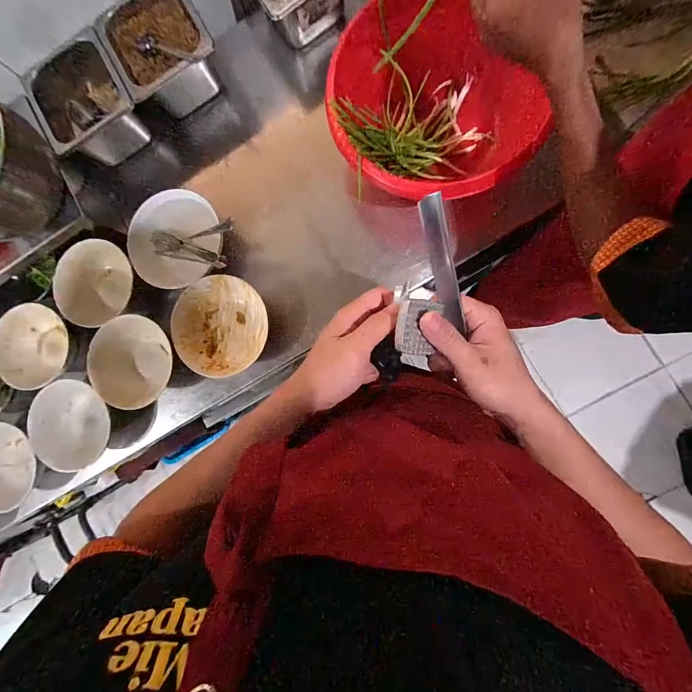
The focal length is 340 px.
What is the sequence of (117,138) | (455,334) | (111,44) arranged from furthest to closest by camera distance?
(117,138)
(111,44)
(455,334)

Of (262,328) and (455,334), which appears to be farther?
(262,328)

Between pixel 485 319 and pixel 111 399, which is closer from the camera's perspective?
pixel 485 319

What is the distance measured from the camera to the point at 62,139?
1.920 feet

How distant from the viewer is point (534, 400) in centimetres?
29.3

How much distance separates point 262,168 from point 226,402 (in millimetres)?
437

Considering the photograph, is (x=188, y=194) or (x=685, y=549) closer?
(x=685, y=549)

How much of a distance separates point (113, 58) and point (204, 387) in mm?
573

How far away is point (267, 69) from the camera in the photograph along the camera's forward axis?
0.701 m

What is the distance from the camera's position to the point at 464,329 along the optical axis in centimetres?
30.0

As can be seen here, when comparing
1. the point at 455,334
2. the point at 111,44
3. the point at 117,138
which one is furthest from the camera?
the point at 117,138

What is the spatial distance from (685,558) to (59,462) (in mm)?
918

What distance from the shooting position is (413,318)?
0.269m

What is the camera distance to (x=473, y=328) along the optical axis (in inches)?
11.56

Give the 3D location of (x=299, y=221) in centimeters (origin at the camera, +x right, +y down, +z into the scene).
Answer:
(-8.3, -22.1, 60.3)

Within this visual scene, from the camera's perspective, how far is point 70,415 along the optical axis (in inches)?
25.17

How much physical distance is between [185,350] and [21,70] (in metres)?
0.559

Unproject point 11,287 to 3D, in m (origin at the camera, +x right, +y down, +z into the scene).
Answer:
(-0.638, -0.111, 0.647)

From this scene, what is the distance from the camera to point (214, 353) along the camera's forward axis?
609 millimetres

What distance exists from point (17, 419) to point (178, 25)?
31.30 inches

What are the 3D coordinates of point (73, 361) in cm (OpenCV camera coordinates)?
(-51.7, 3.0, 64.4)

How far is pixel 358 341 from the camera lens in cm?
28.4

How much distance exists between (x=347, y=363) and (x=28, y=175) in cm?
61.2
